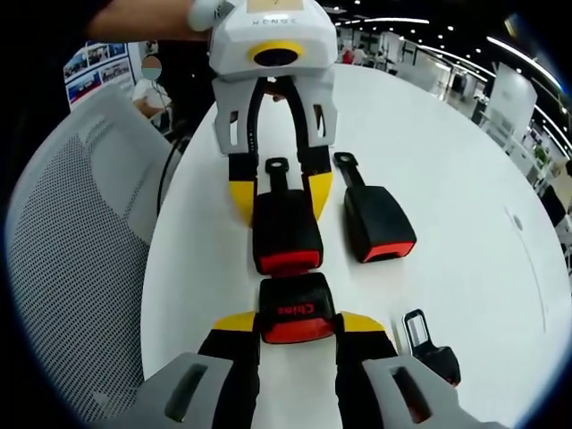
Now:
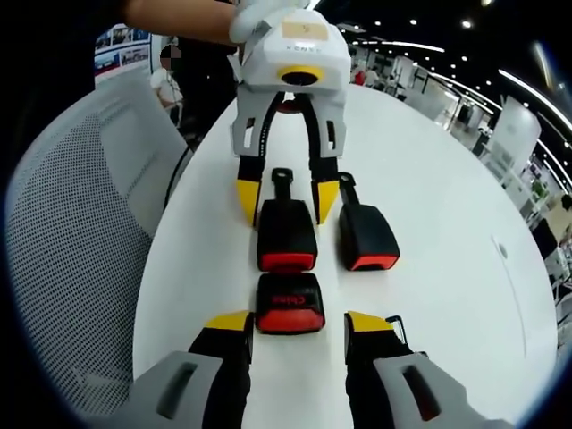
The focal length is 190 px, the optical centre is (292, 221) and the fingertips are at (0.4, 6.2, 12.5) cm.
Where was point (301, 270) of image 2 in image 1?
[307, 269]
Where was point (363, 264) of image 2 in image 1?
[376, 254]
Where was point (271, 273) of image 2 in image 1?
[273, 278]
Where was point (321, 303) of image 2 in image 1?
[331, 304]
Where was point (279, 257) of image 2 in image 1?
[280, 258]
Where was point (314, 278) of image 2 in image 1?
[322, 277]
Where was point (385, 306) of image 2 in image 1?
[404, 298]
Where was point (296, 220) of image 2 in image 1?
[295, 214]
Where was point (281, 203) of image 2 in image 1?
[277, 196]
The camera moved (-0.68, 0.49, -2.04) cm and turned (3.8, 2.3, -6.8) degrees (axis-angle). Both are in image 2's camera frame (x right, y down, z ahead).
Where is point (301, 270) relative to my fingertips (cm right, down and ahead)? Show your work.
Same point in image 1: (307, 269)
Lens distortion: small
Corrected for the turn = (307, 269) rotated by (-3.8, -2.3, 6.8) degrees = (293, 284)
Disparity in y = 284 - 270 = 14 px
Pixels from centre = 284 - 221 = 63 px
Depth = (focal length * move down - pixels from centre * move ahead) / disparity = (190 * 0.49 - 63 * (-2.04)) / 14 = (93.1 - (-128.52)) / 14 = 221.62 / 14 = 15.8 cm
Right of the camera = (x - centre x) * depth / focal length = (301 - 292) * 15.8 / 190 = 0.7 cm
Down from the camera = (y - centre y) * depth / focal length = (270 - 221) * 15.8 / 190 = 4.1 cm
Offset = (right, down, depth) - fingertips = (0.7, 4.1, 15.8) - (0.4, 6.2, 12.5) = (0.3, -2.1, 3.3) cm
Between the fingers? no
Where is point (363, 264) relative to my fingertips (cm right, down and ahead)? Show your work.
Same point in image 1: (376, 254)
Lens distortion: small
Corrected for the turn = (376, 254) rotated by (-3.8, -2.3, 6.8) degrees = (363, 276)
Disparity in y = 276 - 264 = 12 px
Pixels from centre = 276 - 221 = 55 px
Depth = (focal length * move down - pixels from centre * move ahead) / disparity = (190 * 0.49 - 55 * (-2.04)) / 12 = (93.1 - (-112.2)) / 12 = 205.3 / 12 = 17.1 cm
Right of the camera: about 6.9 cm
Down from the camera: about 4.1 cm
Offset = (right, down, depth) - fingertips = (6.9, 4.1, 17.1) - (0.4, 6.2, 12.5) = (6.5, -2.1, 4.6) cm
Between the fingers? no
